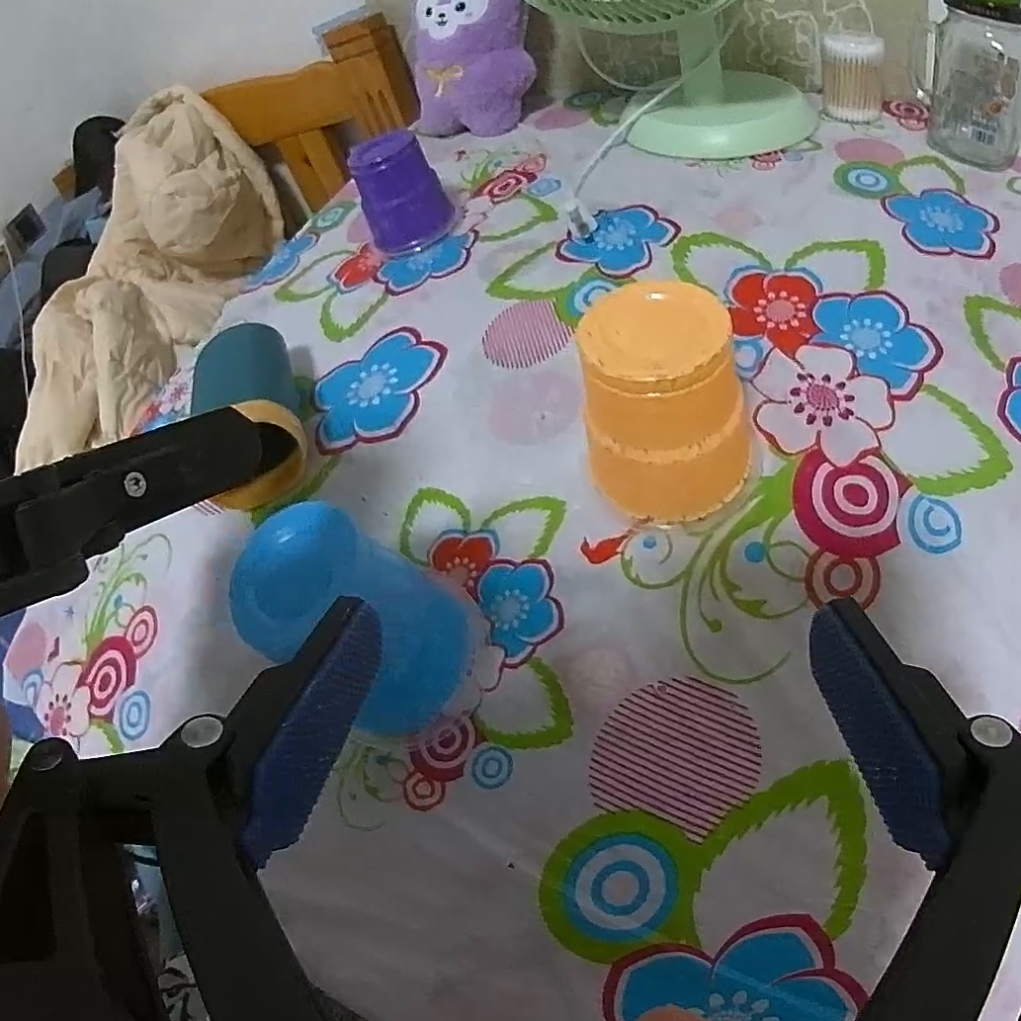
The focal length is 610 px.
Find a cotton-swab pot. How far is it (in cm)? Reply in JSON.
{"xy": [854, 77], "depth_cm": 41.3}
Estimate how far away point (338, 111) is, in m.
0.62
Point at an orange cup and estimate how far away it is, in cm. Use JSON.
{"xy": [664, 403], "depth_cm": 19.4}
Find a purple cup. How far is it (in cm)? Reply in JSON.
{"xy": [399, 193], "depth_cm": 38.6}
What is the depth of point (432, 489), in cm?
27.9
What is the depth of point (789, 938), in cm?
13.8
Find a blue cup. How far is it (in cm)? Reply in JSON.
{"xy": [421, 641], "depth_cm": 17.9}
